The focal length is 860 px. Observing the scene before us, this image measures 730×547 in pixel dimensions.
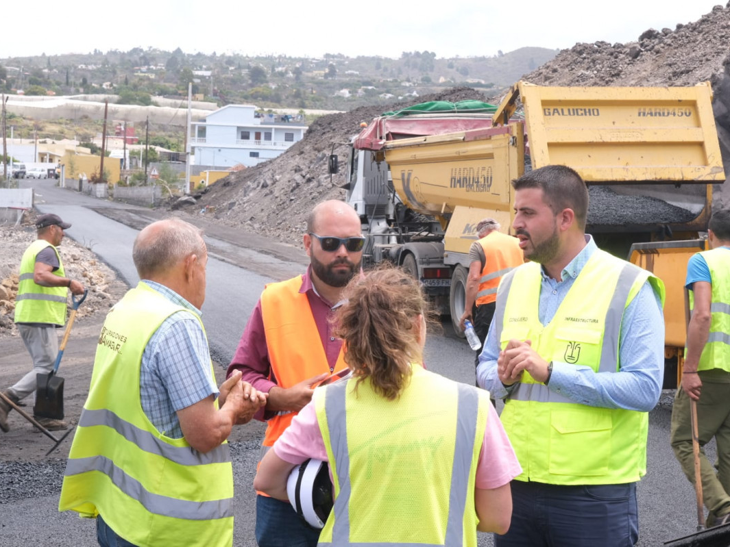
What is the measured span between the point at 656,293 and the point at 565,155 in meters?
6.29

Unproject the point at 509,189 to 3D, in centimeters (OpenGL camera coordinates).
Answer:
(170, 98, -1005)

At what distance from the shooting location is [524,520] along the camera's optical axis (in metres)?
2.90

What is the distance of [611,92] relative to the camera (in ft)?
29.8

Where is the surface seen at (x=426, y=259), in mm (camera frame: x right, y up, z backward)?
(882, 208, -12362)

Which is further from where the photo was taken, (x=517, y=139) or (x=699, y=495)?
(x=517, y=139)

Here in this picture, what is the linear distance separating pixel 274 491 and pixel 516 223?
1.30m

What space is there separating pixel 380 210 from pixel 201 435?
12.9 metres

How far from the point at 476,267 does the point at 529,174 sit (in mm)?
4939

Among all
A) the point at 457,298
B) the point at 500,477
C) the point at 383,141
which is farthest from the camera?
the point at 383,141

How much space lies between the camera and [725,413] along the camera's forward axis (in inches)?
195

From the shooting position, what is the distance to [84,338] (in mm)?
11654

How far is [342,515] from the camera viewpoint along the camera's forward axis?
2170 millimetres

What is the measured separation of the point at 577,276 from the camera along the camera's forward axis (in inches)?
117

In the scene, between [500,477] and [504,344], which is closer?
[500,477]

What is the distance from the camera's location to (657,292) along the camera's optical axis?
296cm

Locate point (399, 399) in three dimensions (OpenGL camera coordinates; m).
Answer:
(0.09, -0.32, -2.16)

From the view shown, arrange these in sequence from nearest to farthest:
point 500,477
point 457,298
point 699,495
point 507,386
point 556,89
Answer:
point 500,477 < point 507,386 < point 699,495 < point 556,89 < point 457,298

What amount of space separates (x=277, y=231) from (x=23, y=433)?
79.6ft

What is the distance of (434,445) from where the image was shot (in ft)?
6.98

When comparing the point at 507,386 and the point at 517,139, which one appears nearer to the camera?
the point at 507,386

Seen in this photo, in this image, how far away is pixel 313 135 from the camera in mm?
41671

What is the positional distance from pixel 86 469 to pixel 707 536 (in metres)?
2.92
